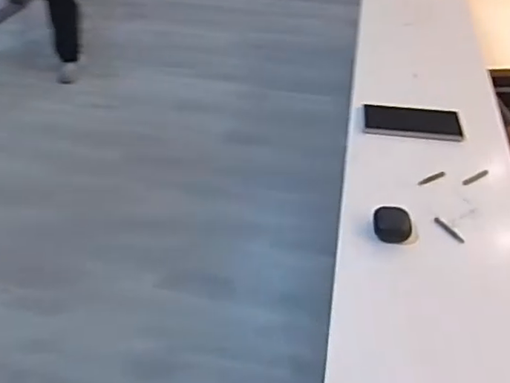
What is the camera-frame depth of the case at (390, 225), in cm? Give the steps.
Opposite edges: (372, 225), (413, 225)
Real span across the line of sight ≈ 5.4 cm
Span in pixels = 413 - 372 = 41 px
Focal length ≈ 570 px
Distance = focal length × real span / span in pixels = 570 × 5.4 / 41 = 75.1 cm
